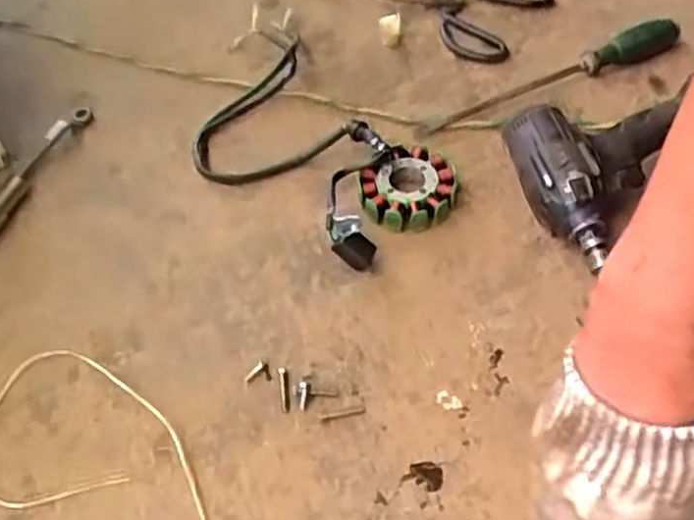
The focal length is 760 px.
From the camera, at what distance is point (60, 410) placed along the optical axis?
1.860 ft

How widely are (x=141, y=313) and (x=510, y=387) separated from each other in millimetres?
299

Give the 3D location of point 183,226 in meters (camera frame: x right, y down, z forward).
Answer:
(-0.144, -0.030, 0.667)

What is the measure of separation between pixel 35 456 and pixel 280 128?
1.263 feet

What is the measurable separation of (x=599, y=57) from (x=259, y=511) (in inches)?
22.41

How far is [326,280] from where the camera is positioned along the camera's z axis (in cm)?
62.7

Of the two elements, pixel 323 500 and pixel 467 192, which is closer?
pixel 323 500

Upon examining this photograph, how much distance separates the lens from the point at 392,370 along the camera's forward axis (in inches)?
22.29

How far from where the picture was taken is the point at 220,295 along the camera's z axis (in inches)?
24.36

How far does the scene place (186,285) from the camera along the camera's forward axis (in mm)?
623

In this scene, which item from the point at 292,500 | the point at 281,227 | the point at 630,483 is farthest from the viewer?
the point at 281,227

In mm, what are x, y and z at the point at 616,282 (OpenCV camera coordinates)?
(130, 11, 362)

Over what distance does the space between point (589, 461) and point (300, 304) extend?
302 mm

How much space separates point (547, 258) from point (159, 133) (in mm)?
570

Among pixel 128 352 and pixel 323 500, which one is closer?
pixel 323 500

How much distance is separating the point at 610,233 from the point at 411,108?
254mm

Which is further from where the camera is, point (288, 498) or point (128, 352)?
point (128, 352)

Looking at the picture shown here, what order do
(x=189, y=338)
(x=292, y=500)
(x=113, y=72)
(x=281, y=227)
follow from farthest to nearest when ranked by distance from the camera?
(x=113, y=72)
(x=281, y=227)
(x=189, y=338)
(x=292, y=500)

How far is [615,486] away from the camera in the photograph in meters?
0.346

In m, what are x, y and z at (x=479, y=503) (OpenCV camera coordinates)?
(0.088, 0.161, 0.501)

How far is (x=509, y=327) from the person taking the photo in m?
0.595

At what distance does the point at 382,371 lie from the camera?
56.5 centimetres

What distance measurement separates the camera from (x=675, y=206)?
0.342 meters
